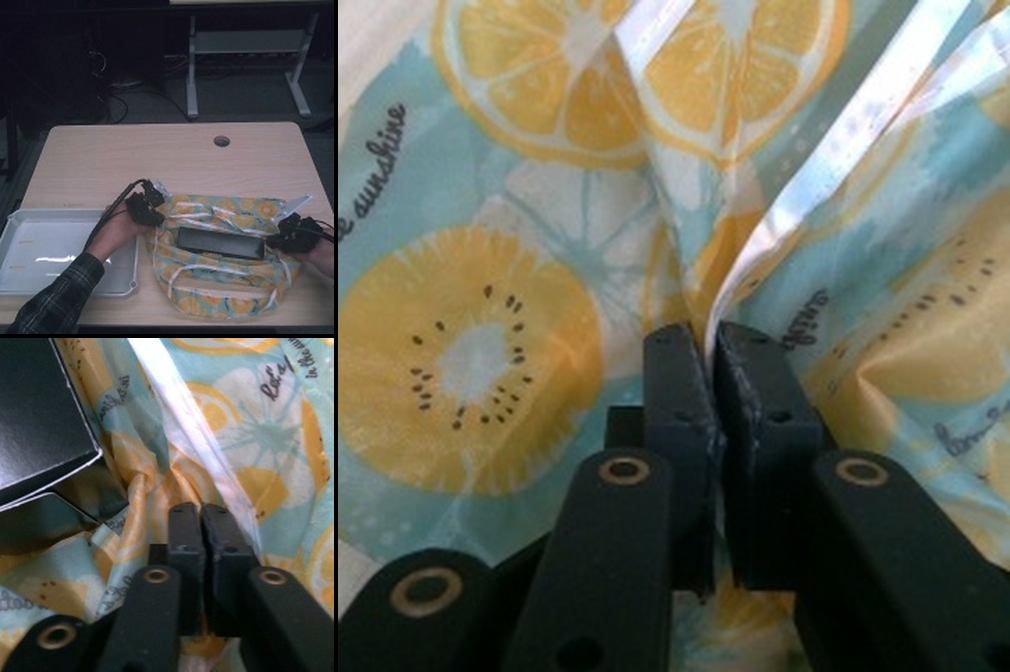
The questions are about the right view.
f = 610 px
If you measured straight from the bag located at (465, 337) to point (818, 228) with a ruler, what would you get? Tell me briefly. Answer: roughly 2.4 inches
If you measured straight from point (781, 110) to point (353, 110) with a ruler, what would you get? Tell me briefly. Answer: roughly 2.8 inches
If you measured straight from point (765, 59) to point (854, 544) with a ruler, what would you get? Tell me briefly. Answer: roughly 3.2 inches
